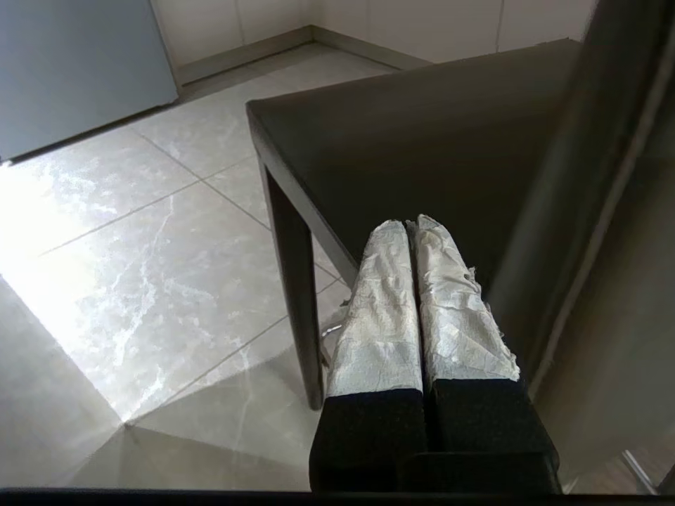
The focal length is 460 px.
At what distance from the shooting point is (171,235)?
4.076 ft

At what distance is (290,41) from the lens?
6.704 feet

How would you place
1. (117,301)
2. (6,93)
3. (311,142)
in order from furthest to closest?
(6,93), (117,301), (311,142)

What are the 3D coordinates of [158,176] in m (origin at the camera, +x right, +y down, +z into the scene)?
(-0.559, -0.242, 1.475)

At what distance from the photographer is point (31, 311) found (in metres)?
1.057

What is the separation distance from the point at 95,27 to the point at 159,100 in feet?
0.968

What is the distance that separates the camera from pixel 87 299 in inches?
42.45

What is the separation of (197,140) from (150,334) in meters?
0.836

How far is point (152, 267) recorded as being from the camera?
3.765ft

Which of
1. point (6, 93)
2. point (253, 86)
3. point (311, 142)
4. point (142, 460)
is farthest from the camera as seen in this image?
point (253, 86)

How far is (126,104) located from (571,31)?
1.435 m

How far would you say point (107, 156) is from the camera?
157.3 cm

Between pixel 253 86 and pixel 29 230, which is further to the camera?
pixel 253 86

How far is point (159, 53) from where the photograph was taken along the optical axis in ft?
5.287

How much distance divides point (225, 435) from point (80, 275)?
601 millimetres

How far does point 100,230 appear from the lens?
1.273 metres

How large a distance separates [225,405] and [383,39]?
59.19 inches

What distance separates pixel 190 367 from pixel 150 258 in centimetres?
37.3

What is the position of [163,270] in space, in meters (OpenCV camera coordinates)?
(-0.422, 0.042, 1.141)

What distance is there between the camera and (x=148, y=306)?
1.049m

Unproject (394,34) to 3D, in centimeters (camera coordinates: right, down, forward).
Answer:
(21.6, -82.8, 172.8)

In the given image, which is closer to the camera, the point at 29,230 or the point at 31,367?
the point at 31,367
